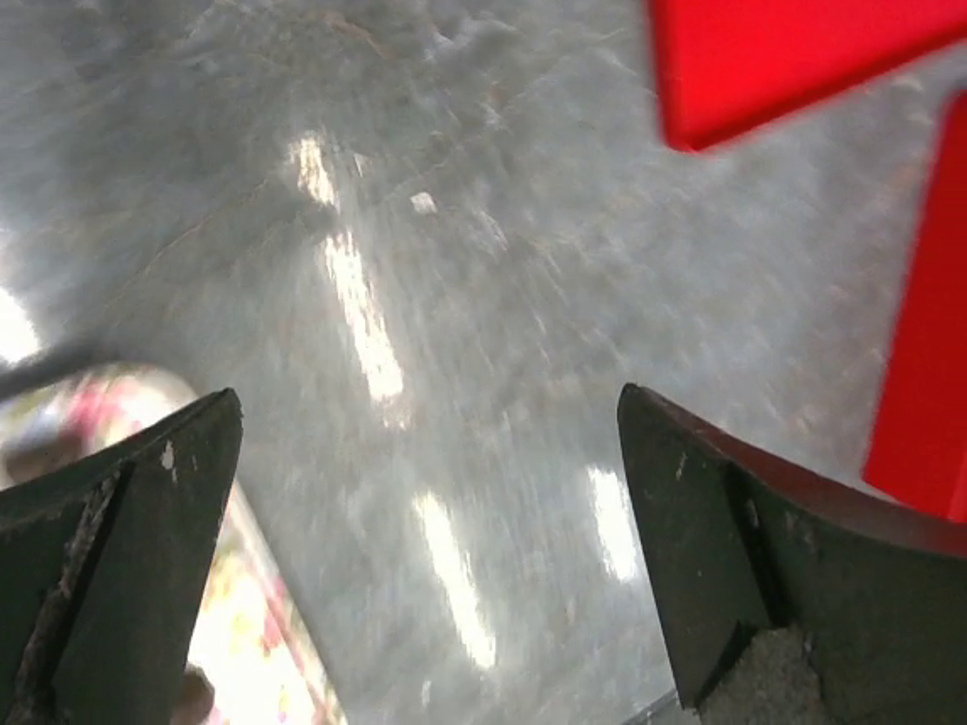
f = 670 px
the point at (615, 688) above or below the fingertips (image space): Below
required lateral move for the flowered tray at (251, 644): Left
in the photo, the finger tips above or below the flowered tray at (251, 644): Above
